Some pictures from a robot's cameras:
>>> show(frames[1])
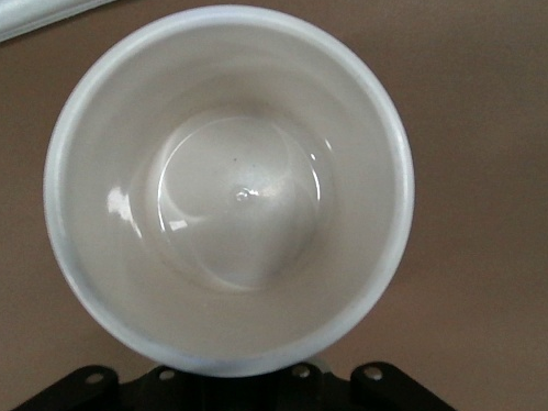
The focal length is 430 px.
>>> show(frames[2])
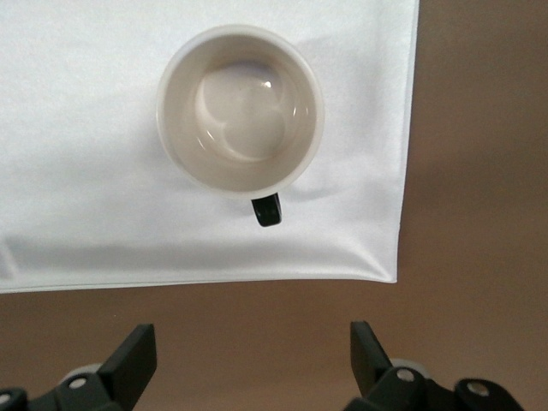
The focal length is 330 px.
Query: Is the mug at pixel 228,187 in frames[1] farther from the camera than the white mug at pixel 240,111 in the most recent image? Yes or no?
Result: no
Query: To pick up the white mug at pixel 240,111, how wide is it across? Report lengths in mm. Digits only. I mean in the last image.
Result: 98
